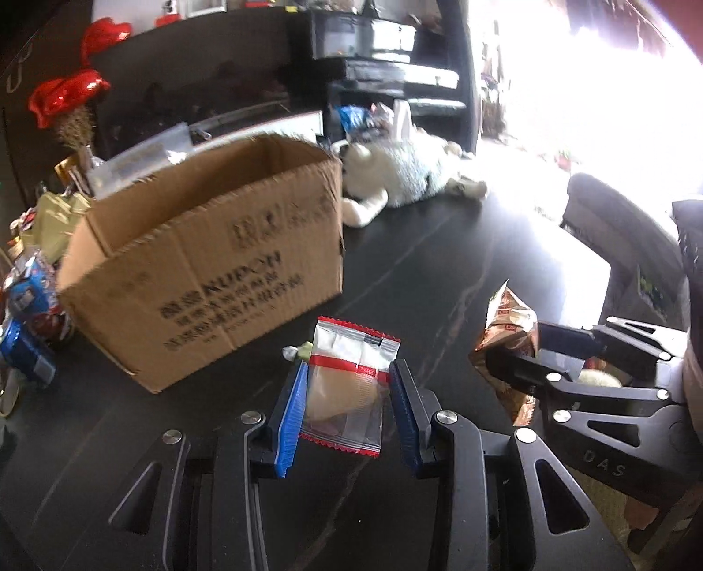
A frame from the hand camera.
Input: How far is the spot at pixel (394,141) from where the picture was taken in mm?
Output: 401 mm.
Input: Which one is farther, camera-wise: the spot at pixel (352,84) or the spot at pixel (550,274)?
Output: The spot at pixel (352,84).
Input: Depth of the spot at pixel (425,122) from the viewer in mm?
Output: 2026 mm.
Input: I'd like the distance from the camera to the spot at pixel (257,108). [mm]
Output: 1326 mm.
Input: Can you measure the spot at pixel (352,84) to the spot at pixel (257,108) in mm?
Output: 585 mm.
